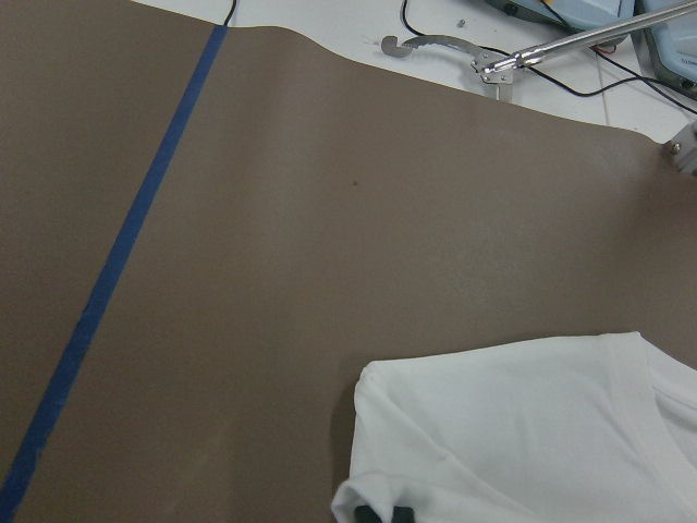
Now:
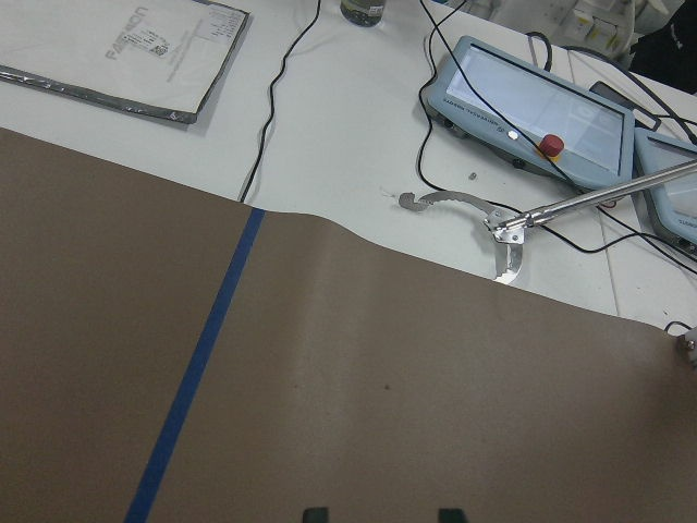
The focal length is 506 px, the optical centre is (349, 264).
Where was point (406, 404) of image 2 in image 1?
[375, 198]
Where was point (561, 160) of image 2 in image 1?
[556, 3]
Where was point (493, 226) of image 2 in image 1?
[481, 67]
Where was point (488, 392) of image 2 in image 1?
[460, 189]
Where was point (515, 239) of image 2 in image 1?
[504, 79]
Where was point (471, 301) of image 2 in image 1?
[445, 110]
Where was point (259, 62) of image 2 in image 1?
out of view
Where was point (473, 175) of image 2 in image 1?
[461, 23]
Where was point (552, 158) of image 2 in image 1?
[547, 1]
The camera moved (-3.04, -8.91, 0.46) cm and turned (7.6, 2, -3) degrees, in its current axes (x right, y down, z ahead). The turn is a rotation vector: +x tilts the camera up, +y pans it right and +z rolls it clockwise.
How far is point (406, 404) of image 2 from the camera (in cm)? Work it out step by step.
In image 1: (375, 198)
Lens distortion: small
Corrected for the turn = (375, 198) rotated by (-7.6, -2, 3) degrees = (359, 266)
Shift in y = 266 - 404 = -138 px
Pixels from centre = 266 - 264 = 2 px
Depth = (focal length * move down - pixels from centre * move ahead) / shift = (506 * (-8.91) - 2 * 0.46) / (-138) = (-4508.46 - 0.92) / (-138) = -4509.38 / (-138) = 32.7 cm
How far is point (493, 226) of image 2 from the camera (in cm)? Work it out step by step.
In image 1: (481, 67)
Lens distortion: small
Corrected for the turn = (481, 67) rotated by (-7.6, -2, 3) degrees = (465, 148)
Shift in y = 148 - 226 = -78 px
Pixels from centre = 148 - 264 = -116 px
Depth = (focal length * move down - pixels from centre * move ahead) / shift = (506 * (-8.91) - (-116) * 0.46) / (-78) = (-4508.46 - (-53.36)) / (-78) = -4455.1 / (-78) = 57.1 cm
